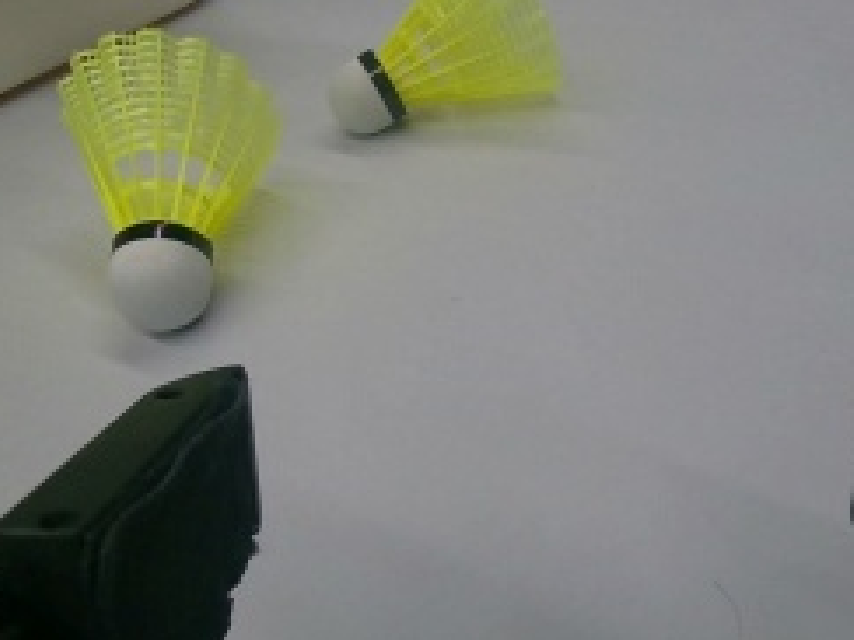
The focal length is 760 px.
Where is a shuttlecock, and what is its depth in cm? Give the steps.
Location: (166, 106)
Edge pixels: (99, 194), (275, 145)
Apparent span = sqrt((275 - 99)^2 + (194 - 145)^2) = 183 px
True span: about 5.4 cm
Distance from the camera = focal length * true span / apparent span = 760 * 5.4 / 183 = 22.4 cm
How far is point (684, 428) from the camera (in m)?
0.17
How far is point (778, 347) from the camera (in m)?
0.19
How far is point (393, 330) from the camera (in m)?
0.20
